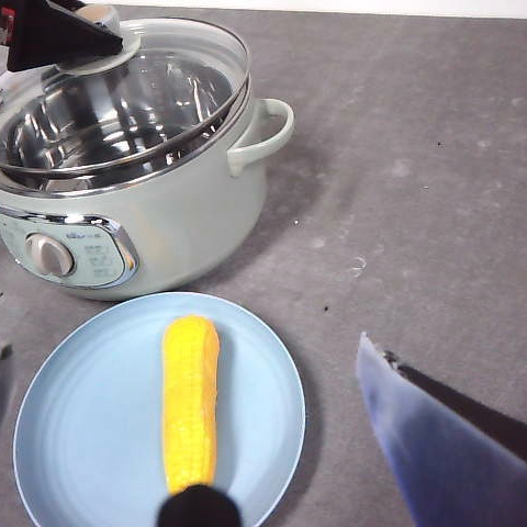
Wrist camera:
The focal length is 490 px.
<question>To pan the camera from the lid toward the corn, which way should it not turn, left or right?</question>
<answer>Left</answer>
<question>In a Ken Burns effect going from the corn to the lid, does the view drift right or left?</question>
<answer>Left</answer>
